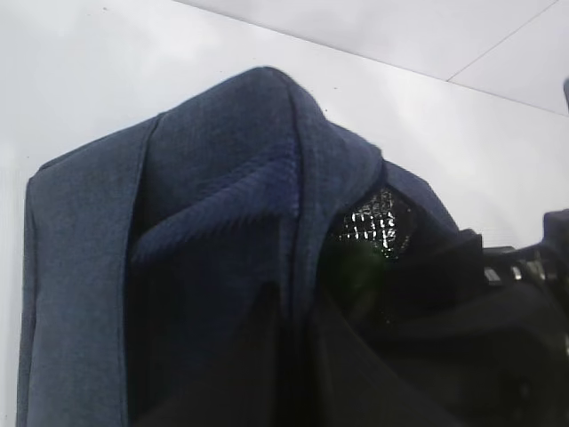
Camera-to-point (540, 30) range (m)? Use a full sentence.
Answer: In this image, the depth of point (540, 30) is roughly 0.547 m.
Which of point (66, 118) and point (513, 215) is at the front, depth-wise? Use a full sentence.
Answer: Weighing point (66, 118) against point (513, 215) for camera distance, the nearer is point (66, 118).
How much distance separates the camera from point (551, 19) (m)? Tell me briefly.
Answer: Point (551, 19) appears at a camera distance of 0.528 m.
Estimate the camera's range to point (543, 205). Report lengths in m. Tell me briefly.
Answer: The photo places point (543, 205) at a depth of 0.632 m.
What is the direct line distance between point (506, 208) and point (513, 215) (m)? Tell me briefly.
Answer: The Euclidean distance from point (506, 208) to point (513, 215) measures 0.014 m.
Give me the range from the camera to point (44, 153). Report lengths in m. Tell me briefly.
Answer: In camera coordinates, point (44, 153) has a depth of 0.320 m.
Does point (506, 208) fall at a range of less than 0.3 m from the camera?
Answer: nope
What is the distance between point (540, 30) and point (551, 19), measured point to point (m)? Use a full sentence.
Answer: The actual distance between point (540, 30) and point (551, 19) is close to 0.021 m.
